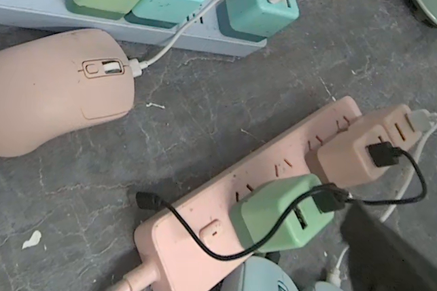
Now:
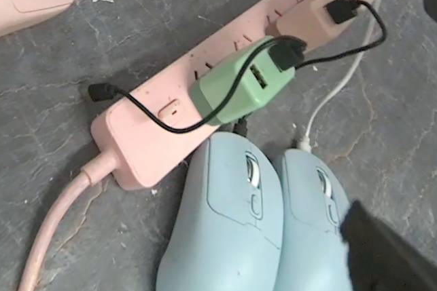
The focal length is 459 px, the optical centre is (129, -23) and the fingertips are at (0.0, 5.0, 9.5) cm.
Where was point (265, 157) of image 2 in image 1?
[296, 288]
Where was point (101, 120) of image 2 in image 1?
[146, 230]
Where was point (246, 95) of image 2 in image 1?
[287, 234]
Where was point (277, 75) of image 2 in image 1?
[317, 216]
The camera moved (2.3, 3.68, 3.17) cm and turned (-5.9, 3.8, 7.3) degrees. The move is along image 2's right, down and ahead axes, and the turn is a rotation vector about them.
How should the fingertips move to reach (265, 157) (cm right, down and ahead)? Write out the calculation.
In image 1: (296, 288)
Lens distortion: small, but non-square pixels can throw off triangulation
Estimated depth ≈ 28.4 cm
Right of the camera ≈ 8.4 cm
Down from the camera ≈ 10.4 cm
Offset = (right, down, depth) - fingertips = (8.4, 10.4, 28.4) - (0.0, 5.0, 9.5) = (8.4, 5.4, 18.9) cm
Between the fingers? no
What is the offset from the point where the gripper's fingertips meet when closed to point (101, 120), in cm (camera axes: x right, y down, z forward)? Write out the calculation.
In image 1: (146, 230)
Lens distortion: small, but non-square pixels can throw off triangulation
Estimated depth ≈ 24.6 cm
Right of the camera ≈ -1.5 cm
Down from the camera ≈ 7.2 cm
Offset = (right, down, depth) - fingertips = (-1.5, 7.2, 24.6) - (0.0, 5.0, 9.5) = (-1.5, 2.2, 15.1) cm
Between the fingers? no
